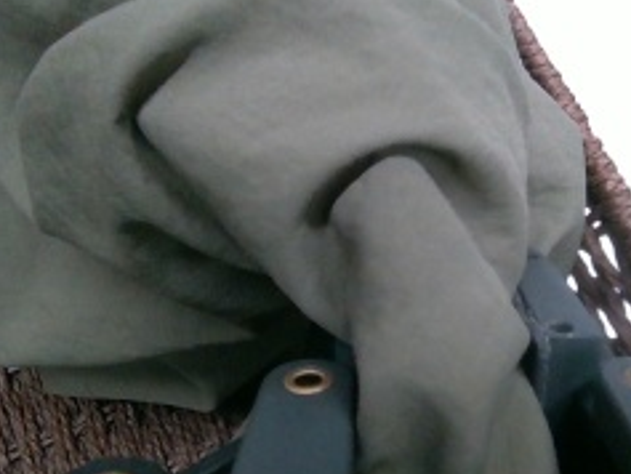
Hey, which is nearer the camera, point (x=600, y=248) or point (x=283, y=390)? point (x=283, y=390)
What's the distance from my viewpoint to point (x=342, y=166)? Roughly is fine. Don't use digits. seventy-seven millimetres
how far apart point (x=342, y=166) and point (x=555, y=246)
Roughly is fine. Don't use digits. fifty-six millimetres
